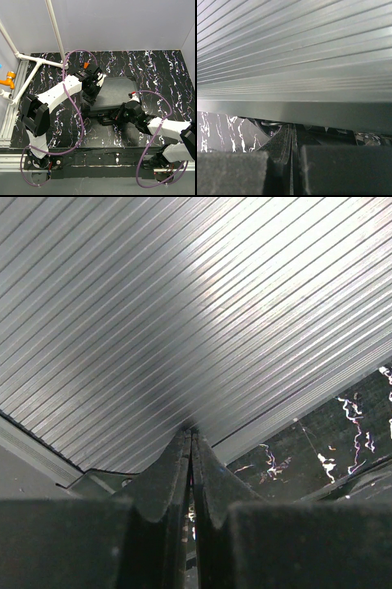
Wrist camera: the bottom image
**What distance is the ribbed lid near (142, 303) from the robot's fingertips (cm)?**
approx. 6.0 centimeters

